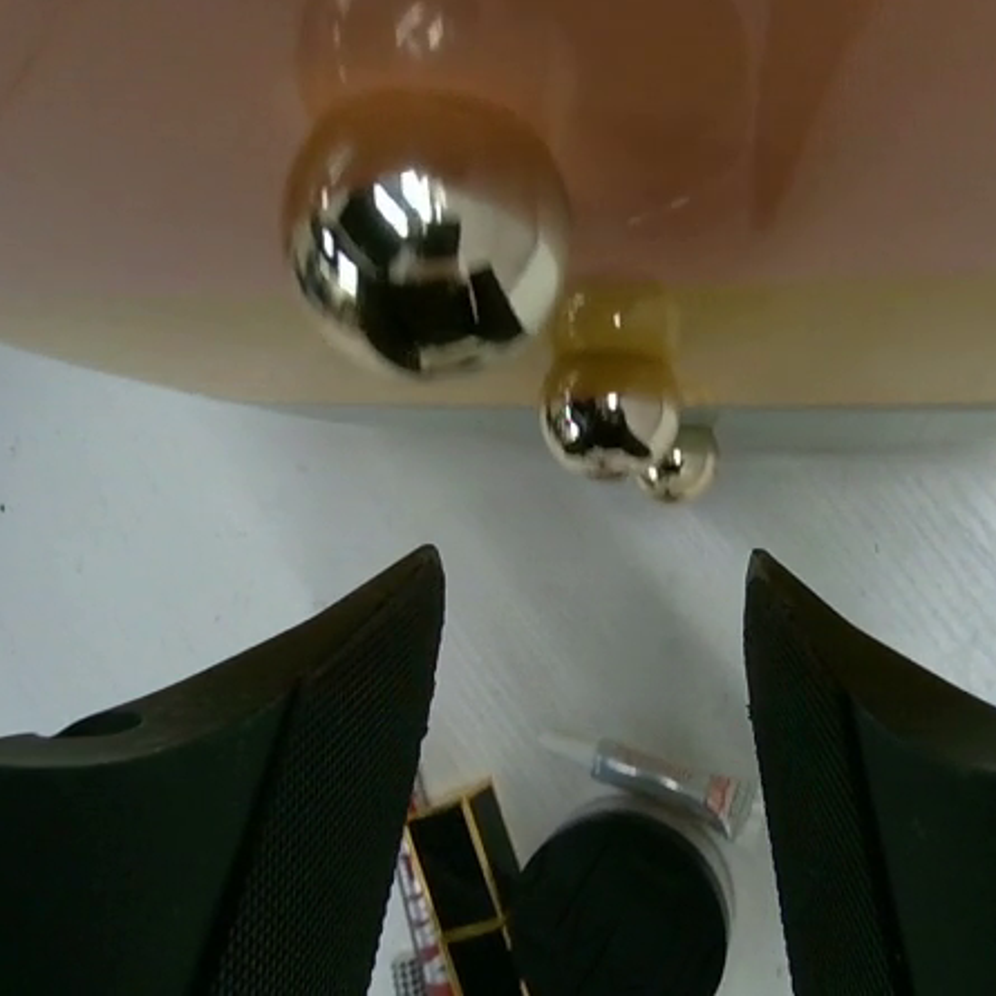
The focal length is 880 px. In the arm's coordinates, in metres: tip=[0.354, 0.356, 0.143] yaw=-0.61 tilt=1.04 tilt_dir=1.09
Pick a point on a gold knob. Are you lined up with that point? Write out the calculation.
Gold knob: at (426, 236)
Spot straight below the gripper: (692, 580)
Gap right in the picture ≈ 0.006 m, after correcting for the viewing angle (in raw pixels, the point is left of the landing spot)
Gap up in the picture ≈ 0.026 m
Picture right, in the arm's axes = (cos(yaw), sin(yaw)) = (cos(-0.61), sin(-0.61)) = (0.820, -0.573)
Picture up, in the arm's axes = (-sin(yaw), cos(yaw)) = (0.573, 0.820)
Move = gap right × picture right + gap up × picture up = 0.006 × (0.820, -0.573) + 0.026 × (0.573, 0.820) = (0.020, 0.018) m
Target = tip + move = (0.354, 0.356) + (0.020, 0.018) = (0.374, 0.374) m
Distance to move = √(0.020² + 0.018²) = 0.027 m
Lined up (within 0.02 m)? 0.027 ≥ 0.02, so no
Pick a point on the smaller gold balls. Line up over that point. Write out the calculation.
Smaller gold balls: at (609, 403)
Spot straight below the gripper: (692, 580)
Gap right in the picture ≈ 0.007 m, after correcting for the viewing angle (in raw pixels, the point is left of the landing spot)
Gap up in the picture ≈ 0.025 m
Picture right, in the arm's axes = (cos(yaw), sin(yaw)) = (cos(-0.61), sin(-0.61)) = (0.820, -0.573)
Picture up, in the arm's axes = (-sin(yaw), cos(yaw)) = (0.573, 0.820)
Move = gap right × picture right + gap up × picture up = 0.007 × (0.820, -0.573) + 0.025 × (0.573, 0.820) = (0.020, 0.016) m
Target = tip + move = (0.354, 0.356) + (0.020, 0.016) = (0.374, 0.372) m
Distance to move = √(0.020² + 0.016²) = 0.026 m
Lined up already (within 0.02 m)? 0.026 ≥ 0.02, so no
